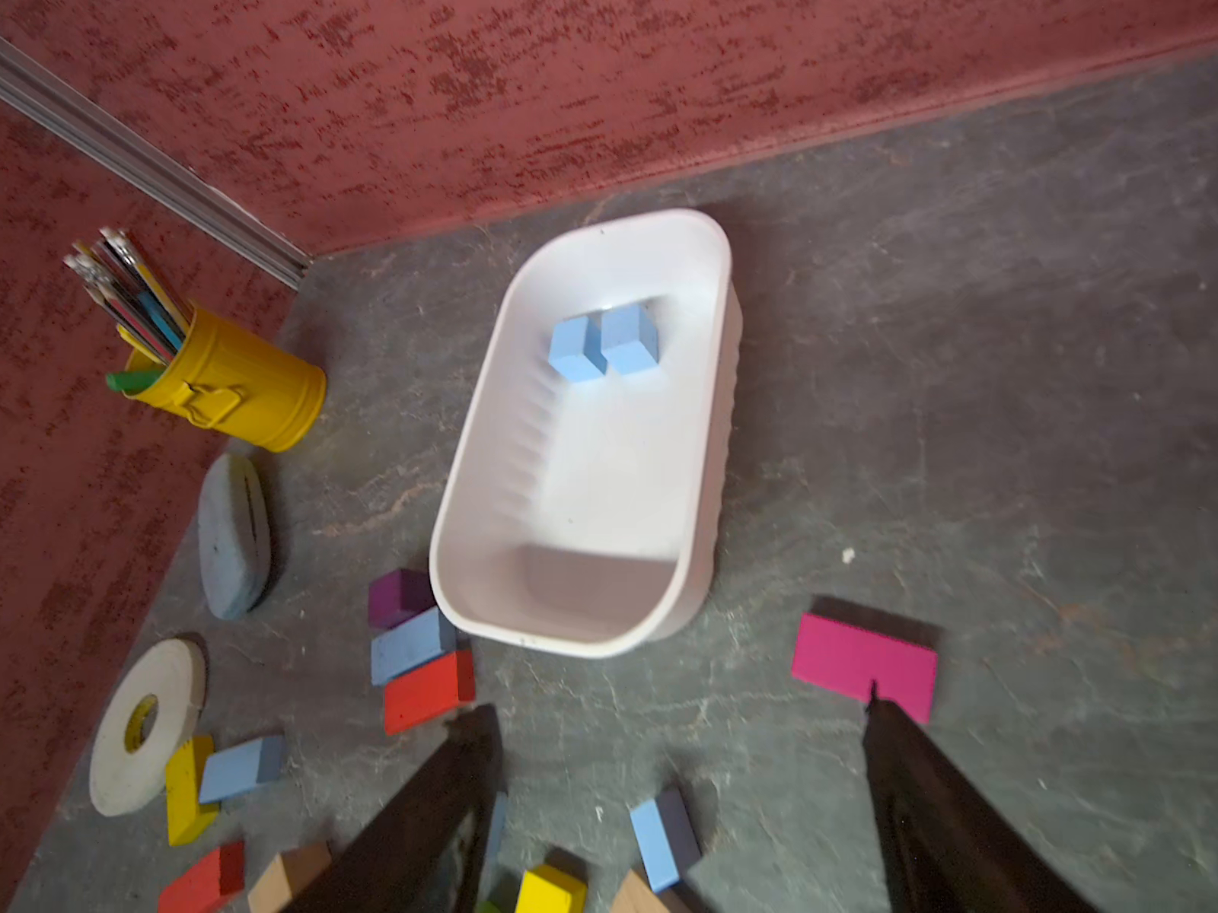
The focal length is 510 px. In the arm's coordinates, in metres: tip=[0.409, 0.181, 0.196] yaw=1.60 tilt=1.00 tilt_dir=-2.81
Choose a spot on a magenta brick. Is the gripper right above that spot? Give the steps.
Magenta brick: at (863, 660)
Spot straight below the gripper: (834, 732)
Error right in the picture ≈ 0.019 m
Error up in the picture ≈ 0.028 m
Picture right, in the arm's axes = (cos(yaw), sin(yaw)) = (cos(1.60), sin(1.60)) = (-0.029, 1.000)
Picture up, in the arm's axes = (-sin(yaw), cos(yaw)) = (-1.000, -0.029)
Move = error right × picture right + error up × picture up = 0.019 × (-0.029, 1.000) + 0.028 × (-1.000, -0.029) = (-0.029, 0.018) m
New position = tip + move = (0.409, 0.181) + (-0.029, 0.018) = (0.380, 0.199) m
Distance to move = √((-0.029)² + 0.018²) = 0.034 m
Lined up (within 0.02 m)? 0.034 ≥ 0.02, so no
